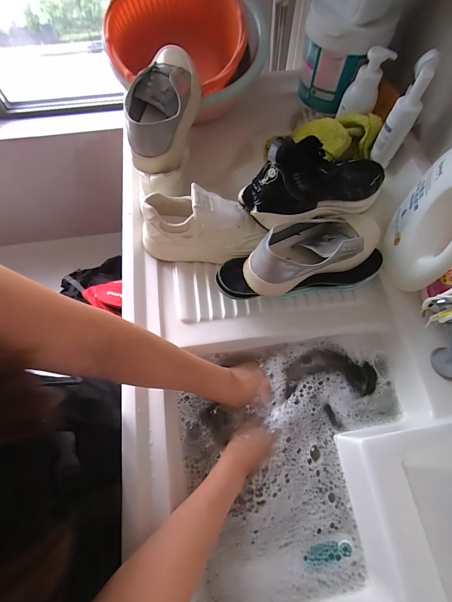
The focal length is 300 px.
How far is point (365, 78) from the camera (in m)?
0.562
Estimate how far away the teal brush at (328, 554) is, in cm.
41.2
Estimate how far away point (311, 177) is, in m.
0.455
